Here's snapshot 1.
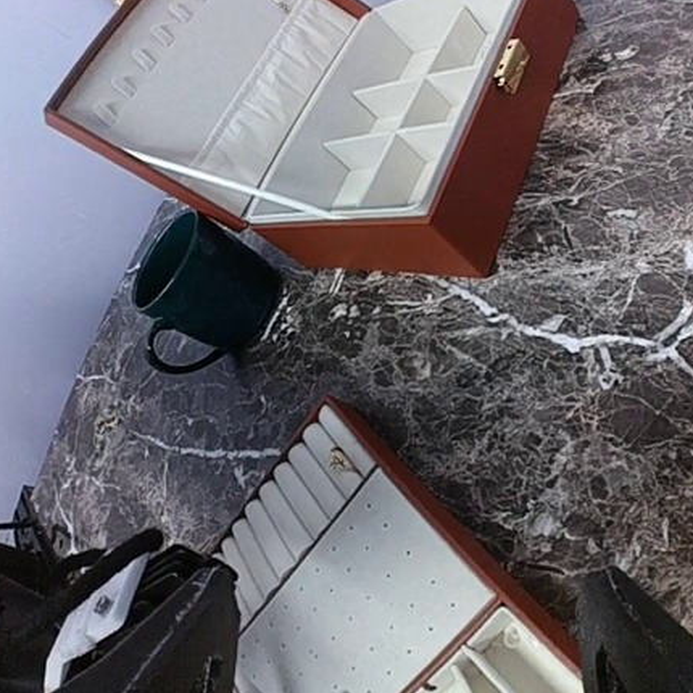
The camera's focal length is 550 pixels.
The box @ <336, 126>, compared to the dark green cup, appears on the right side in the image.
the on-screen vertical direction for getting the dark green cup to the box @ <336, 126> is up
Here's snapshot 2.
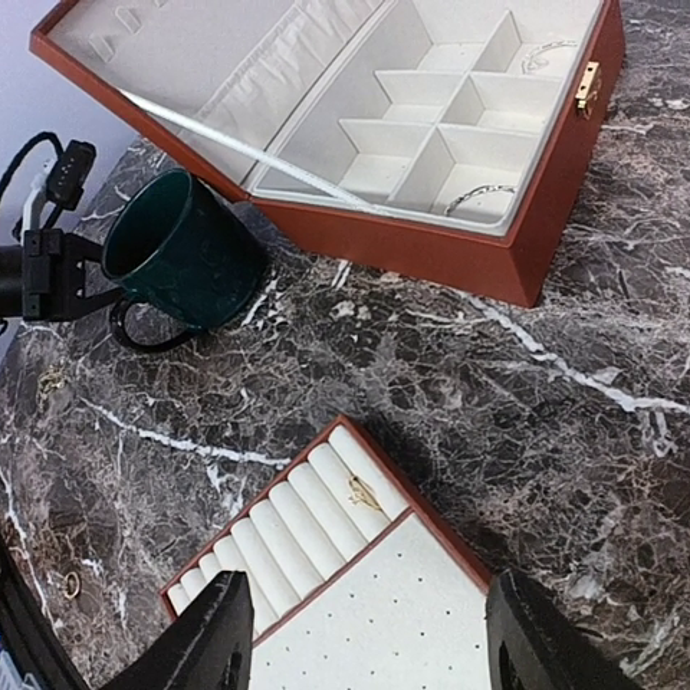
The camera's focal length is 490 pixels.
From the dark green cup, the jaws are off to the right as seen in the photo.
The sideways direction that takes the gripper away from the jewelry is left.
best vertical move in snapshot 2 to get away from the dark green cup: down
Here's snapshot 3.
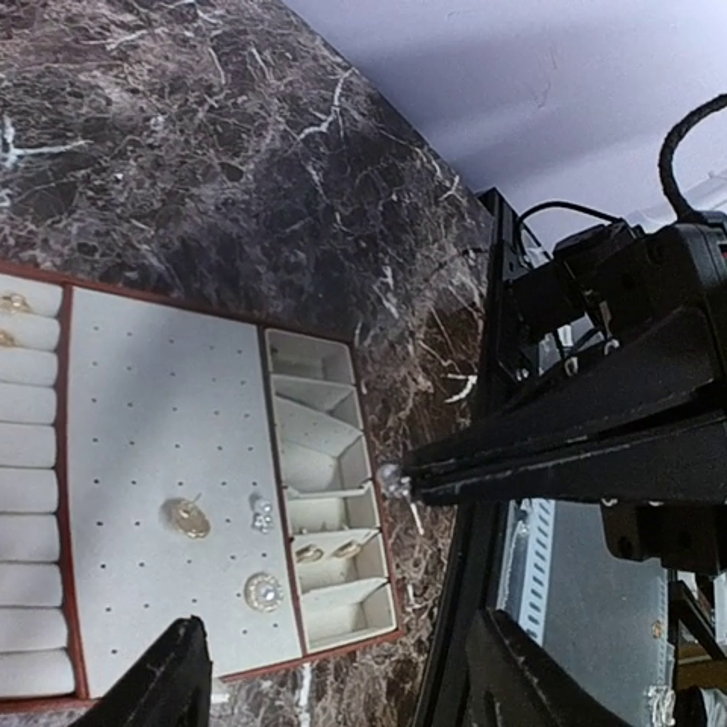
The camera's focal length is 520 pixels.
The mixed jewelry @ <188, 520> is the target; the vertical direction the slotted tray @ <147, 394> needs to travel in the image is down.
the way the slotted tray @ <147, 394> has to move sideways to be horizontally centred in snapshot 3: right.
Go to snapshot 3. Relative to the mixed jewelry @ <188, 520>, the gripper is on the right.
